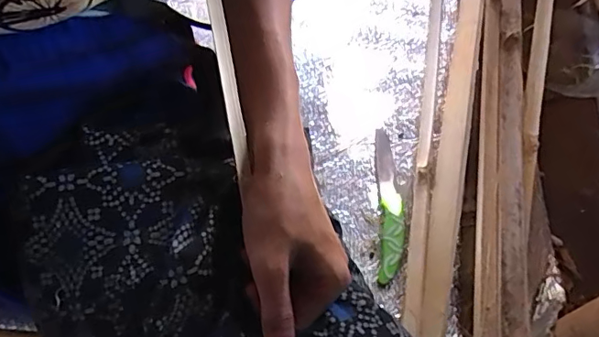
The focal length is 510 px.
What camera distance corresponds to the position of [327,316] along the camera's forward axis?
346 mm

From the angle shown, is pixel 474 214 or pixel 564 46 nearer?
pixel 474 214

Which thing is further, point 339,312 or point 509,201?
point 509,201

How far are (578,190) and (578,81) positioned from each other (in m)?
0.151

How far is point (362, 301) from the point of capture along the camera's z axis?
0.356m

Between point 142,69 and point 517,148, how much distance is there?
1.293 feet

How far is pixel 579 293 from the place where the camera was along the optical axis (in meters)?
0.509

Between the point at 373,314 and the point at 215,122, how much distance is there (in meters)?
0.188

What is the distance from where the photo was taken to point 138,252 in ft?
1.082

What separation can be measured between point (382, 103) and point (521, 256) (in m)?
0.228

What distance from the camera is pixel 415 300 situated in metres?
0.465

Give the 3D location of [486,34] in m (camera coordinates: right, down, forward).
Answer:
(0.233, -0.167, 0.634)

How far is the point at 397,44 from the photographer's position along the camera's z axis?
0.636 meters

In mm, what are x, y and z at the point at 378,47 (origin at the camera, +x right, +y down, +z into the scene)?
(98, -150, 633)

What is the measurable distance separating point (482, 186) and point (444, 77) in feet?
0.513

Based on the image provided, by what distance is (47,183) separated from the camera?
331mm

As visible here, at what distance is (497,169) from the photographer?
1.760ft

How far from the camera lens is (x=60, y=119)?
1.159ft

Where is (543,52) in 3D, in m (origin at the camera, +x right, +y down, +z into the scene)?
(0.303, -0.144, 0.635)

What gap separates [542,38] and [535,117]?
0.410 ft

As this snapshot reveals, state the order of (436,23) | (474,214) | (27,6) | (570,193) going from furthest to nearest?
(436,23), (570,193), (474,214), (27,6)

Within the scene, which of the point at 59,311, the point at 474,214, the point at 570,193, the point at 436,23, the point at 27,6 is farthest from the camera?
the point at 436,23

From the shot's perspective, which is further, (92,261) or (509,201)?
(509,201)
